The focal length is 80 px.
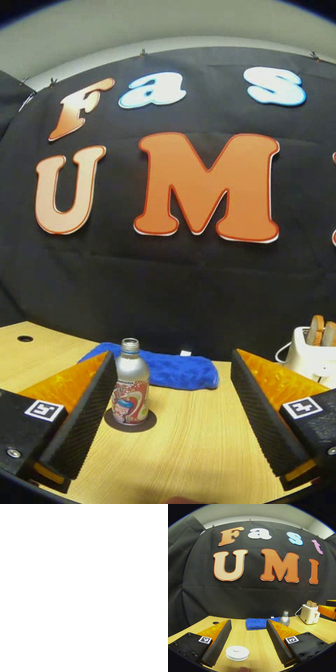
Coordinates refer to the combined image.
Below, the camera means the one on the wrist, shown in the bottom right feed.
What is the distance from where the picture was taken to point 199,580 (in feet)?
1.879

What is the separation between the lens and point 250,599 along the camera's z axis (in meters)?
0.613

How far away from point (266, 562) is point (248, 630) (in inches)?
23.50

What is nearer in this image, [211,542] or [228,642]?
[228,642]

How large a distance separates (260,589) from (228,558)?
41.1cm

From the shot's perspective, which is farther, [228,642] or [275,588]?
[275,588]

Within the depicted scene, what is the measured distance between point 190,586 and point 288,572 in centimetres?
90.0

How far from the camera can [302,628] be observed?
359 millimetres

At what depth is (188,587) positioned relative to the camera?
20.65 inches

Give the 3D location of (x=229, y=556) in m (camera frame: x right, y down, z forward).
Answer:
(-0.200, -0.327, 0.593)

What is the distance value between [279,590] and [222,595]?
48.9cm

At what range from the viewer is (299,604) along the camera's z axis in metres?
0.601

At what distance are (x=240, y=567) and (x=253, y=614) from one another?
48.2 centimetres

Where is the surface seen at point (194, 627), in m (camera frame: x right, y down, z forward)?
(-0.409, 0.317, 0.339)

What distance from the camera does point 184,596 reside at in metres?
0.503

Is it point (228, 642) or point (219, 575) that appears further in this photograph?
point (219, 575)

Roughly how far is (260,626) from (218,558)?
73.5 centimetres

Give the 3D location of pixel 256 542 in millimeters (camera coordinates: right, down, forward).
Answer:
(48, -486, 583)

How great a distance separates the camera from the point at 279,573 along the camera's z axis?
1.904 ft

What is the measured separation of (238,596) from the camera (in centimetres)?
61.1

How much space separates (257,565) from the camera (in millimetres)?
592
